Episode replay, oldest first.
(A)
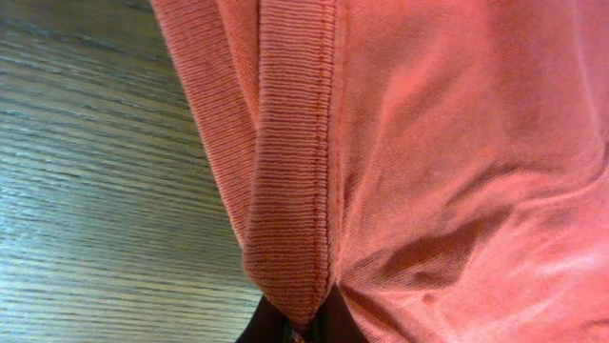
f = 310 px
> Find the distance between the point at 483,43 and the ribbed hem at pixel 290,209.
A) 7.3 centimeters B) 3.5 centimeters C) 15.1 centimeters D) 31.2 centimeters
A) 7.3 centimeters
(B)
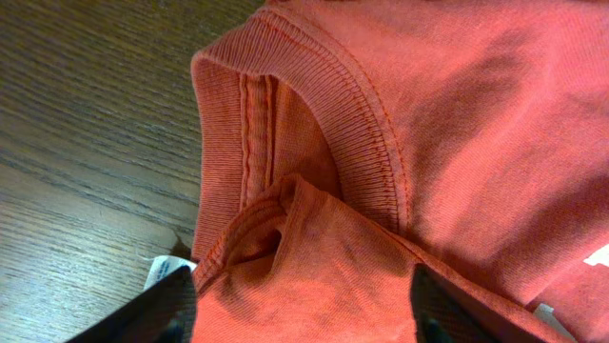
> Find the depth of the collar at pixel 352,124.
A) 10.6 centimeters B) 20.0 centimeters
A) 10.6 centimeters
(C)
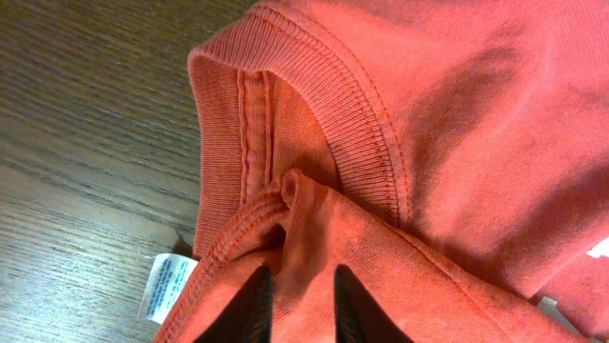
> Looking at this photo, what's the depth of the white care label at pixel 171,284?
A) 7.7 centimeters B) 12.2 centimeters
B) 12.2 centimeters
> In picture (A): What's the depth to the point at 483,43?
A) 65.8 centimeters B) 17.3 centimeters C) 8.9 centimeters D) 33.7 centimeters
C) 8.9 centimeters
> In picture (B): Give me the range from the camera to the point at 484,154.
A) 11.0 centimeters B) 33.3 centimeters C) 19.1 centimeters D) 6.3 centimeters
A) 11.0 centimeters
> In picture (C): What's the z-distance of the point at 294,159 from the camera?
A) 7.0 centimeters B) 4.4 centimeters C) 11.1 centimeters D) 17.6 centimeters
C) 11.1 centimeters
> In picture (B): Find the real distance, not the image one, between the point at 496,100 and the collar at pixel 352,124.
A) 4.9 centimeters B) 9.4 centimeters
A) 4.9 centimeters
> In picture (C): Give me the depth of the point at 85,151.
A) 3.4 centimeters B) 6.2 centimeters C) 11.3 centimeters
C) 11.3 centimeters
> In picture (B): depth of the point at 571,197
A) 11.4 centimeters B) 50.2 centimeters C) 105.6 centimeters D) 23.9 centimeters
A) 11.4 centimeters
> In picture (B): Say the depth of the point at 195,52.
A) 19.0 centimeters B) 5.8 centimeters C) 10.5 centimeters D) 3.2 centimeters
C) 10.5 centimeters
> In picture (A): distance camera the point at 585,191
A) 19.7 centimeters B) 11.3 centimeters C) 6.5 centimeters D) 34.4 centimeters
B) 11.3 centimeters
